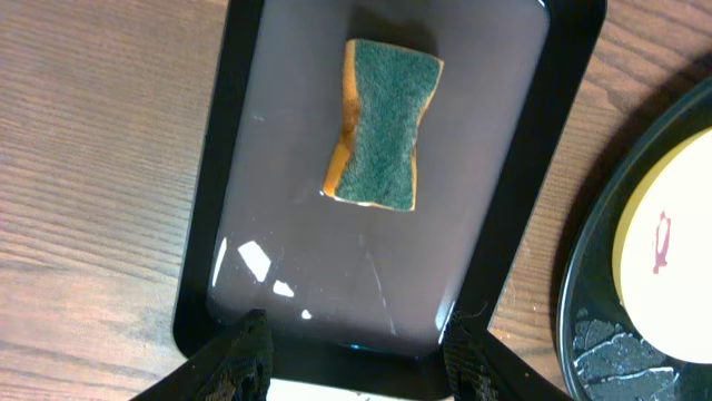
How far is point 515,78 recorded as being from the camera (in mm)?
230

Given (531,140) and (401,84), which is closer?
(401,84)

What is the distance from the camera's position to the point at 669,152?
24.5 centimetres

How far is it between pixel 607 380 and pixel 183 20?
0.407 m

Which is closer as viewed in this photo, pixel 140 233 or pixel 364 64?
pixel 364 64

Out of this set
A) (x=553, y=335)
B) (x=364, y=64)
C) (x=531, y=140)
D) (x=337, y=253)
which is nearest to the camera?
(x=364, y=64)

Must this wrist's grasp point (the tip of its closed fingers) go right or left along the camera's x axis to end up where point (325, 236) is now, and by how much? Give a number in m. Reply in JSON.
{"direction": "left", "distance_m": 0.022}

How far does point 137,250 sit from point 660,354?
409mm

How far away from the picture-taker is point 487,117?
23.4 cm

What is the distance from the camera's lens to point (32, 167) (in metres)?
0.218

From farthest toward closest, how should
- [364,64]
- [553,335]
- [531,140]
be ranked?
[553,335] → [531,140] → [364,64]

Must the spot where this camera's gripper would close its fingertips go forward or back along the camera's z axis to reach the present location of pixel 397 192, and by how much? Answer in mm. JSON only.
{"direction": "forward", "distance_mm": 114}

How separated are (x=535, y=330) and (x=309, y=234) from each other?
193 mm

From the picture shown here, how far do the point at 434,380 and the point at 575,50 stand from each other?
0.231 meters

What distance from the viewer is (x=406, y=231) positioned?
248 mm

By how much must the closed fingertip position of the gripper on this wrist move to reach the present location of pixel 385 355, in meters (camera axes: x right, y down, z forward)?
(0.020, 0.081, 0.172)

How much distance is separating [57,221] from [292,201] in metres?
0.149

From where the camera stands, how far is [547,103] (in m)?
0.214

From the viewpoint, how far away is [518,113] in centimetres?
23.5

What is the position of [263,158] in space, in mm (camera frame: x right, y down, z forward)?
(-60, -27, 227)

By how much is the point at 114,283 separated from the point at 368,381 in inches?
7.21

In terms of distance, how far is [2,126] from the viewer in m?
0.212

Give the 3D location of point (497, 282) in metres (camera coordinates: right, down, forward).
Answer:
(0.087, 0.051, 0.227)

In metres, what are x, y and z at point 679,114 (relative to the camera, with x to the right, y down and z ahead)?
(0.202, -0.055, 0.225)

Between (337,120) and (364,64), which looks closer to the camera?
(364,64)

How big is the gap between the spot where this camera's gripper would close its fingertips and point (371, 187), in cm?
12.2

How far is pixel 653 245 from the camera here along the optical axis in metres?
0.264
